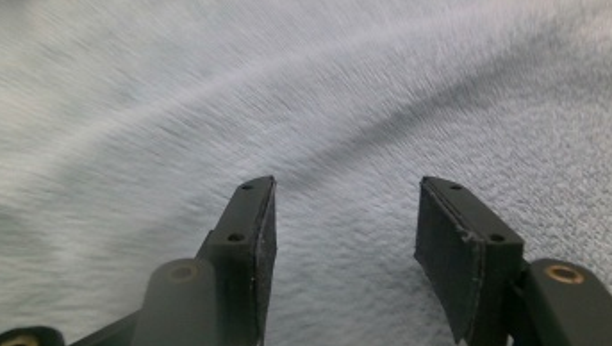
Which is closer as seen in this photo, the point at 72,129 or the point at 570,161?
the point at 570,161

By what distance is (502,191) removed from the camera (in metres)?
0.137

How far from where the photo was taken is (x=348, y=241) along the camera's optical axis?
137 millimetres

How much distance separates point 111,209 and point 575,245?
17.3cm

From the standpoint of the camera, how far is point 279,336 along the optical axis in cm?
12.5

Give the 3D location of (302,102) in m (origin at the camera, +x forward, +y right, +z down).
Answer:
(0.173, -0.001, -0.031)

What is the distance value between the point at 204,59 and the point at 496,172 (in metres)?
0.146

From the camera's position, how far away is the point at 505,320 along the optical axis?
2.74 inches

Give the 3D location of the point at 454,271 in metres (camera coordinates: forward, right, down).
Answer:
(0.078, 0.030, 0.020)

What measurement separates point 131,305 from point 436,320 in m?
0.100

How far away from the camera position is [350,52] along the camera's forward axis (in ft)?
0.599

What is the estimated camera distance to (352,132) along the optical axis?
0.160 meters

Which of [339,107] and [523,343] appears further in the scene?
[339,107]

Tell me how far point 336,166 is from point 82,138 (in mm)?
123

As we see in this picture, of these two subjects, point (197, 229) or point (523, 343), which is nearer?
point (523, 343)

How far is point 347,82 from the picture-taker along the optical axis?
0.174 meters

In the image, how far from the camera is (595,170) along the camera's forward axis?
134 mm
